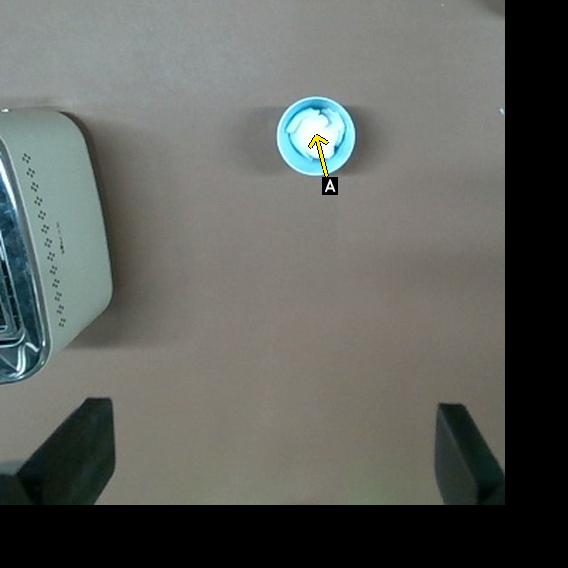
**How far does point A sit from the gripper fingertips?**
45 cm

